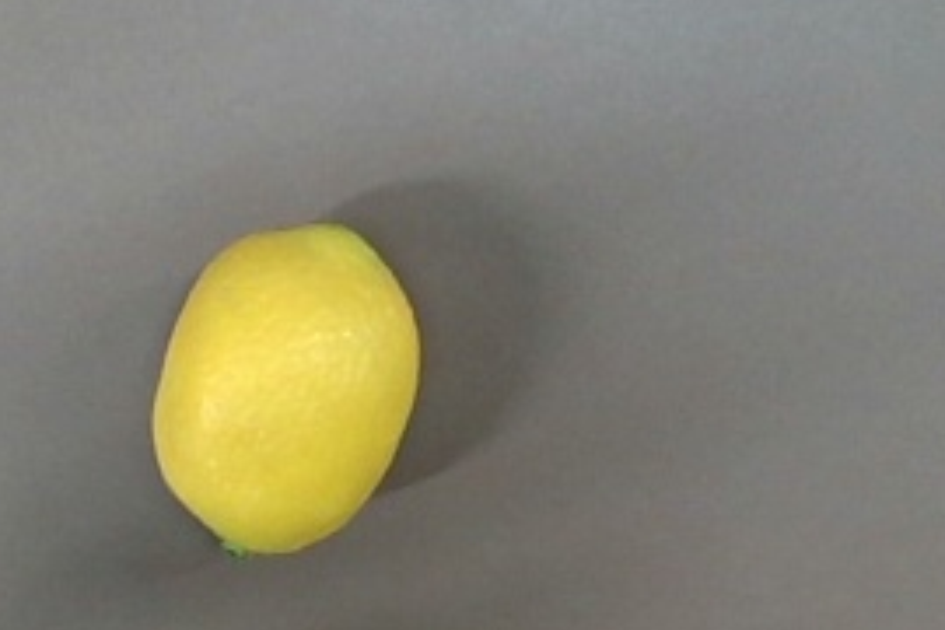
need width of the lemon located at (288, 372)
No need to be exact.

It measures about 6 centimeters.

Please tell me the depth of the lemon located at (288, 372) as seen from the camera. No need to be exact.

It's 32 centimeters away.

